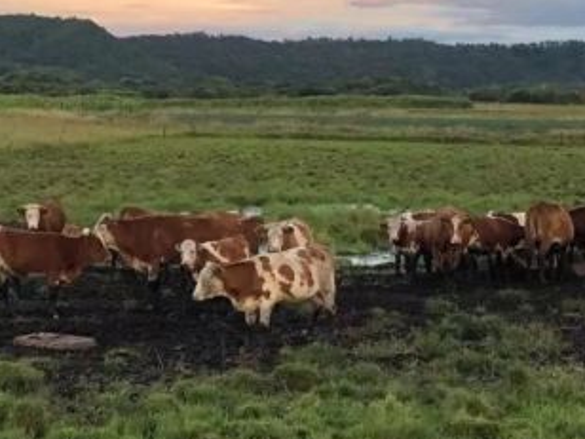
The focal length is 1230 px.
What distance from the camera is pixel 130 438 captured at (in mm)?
10289

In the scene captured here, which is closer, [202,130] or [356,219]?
[356,219]

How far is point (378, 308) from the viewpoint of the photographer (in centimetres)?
1711

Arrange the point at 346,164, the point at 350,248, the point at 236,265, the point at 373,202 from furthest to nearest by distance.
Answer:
the point at 346,164, the point at 373,202, the point at 350,248, the point at 236,265

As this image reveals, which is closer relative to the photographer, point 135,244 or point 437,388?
point 437,388

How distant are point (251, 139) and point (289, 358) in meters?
47.9

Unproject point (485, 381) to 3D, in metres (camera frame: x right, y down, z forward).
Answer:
(2.01, 1.68, 12.75)

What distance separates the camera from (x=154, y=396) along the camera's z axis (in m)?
11.7

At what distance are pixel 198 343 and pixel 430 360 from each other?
2.83 meters

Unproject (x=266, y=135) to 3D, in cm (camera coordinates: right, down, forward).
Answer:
(-133, -439, 6516)

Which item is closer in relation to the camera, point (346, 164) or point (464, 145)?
point (346, 164)

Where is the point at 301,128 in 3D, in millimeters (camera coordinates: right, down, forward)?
(517, -5357, 72803)

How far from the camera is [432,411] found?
11219 millimetres

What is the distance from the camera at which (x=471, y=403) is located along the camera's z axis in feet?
37.6

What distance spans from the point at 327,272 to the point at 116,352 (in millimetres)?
3520

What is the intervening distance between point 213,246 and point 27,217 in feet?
18.3

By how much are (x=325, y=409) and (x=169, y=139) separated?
50.6m

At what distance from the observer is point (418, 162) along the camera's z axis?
48223 millimetres

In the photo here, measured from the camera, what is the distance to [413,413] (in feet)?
36.6

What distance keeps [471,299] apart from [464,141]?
148 feet

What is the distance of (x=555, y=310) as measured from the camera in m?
17.2

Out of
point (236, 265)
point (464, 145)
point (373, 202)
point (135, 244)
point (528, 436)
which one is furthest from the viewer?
point (464, 145)

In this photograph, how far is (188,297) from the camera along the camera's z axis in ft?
59.2
